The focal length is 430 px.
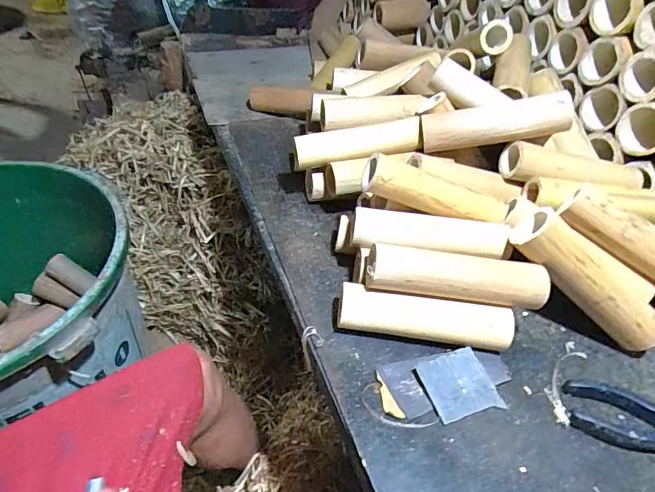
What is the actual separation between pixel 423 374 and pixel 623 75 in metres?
0.509

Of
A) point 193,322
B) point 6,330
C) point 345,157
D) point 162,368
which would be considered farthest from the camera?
point 193,322

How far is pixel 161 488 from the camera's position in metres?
0.449

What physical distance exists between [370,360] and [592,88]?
538 mm

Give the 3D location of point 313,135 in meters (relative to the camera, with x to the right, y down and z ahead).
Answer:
(-0.020, -0.154, 0.597)

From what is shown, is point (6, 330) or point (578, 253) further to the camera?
point (6, 330)

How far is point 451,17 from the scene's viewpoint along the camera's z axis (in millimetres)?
894

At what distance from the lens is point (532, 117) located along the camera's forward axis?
559mm

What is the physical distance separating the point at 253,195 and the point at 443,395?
1.296 feet

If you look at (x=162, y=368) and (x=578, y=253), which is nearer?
(x=578, y=253)

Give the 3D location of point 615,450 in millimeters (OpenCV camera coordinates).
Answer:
(265, 188, 412)

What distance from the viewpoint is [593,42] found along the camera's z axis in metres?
0.640

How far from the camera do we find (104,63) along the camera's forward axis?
1.547 meters

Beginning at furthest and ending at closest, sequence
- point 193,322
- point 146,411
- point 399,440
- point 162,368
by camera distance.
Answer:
point 193,322
point 162,368
point 146,411
point 399,440

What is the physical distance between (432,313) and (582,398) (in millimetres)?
168

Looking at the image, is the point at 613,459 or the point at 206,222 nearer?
the point at 613,459

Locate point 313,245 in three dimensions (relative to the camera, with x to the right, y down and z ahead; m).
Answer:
(-0.019, 0.000, 0.575)

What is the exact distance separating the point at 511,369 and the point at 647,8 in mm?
500

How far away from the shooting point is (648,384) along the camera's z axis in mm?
475

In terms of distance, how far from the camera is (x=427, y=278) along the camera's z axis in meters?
0.442

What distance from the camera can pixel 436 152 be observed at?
0.598m

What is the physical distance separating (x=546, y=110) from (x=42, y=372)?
722 millimetres

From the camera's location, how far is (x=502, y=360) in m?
0.472
